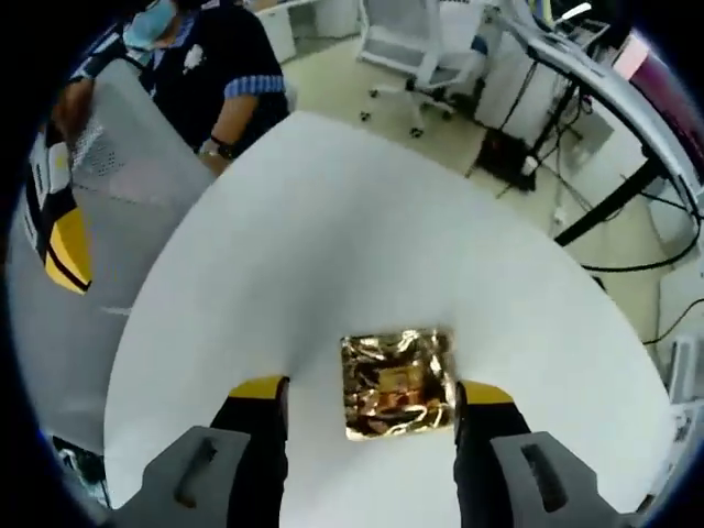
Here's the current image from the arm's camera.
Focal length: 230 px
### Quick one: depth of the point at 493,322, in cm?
Its depth is about 12.9 centimeters.

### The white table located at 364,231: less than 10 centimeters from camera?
No

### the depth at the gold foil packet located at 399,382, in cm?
The camera is 12.0 centimeters from the gold foil packet located at 399,382.

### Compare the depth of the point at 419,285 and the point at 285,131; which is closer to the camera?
The point at 419,285.

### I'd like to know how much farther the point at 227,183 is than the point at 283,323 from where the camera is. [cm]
3.5 centimeters behind.

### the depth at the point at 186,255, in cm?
Maybe 14.6 centimeters.

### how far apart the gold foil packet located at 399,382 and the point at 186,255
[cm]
approx 18.2 centimeters

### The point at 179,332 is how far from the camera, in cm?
It's roughly 12.8 centimeters from the lens.

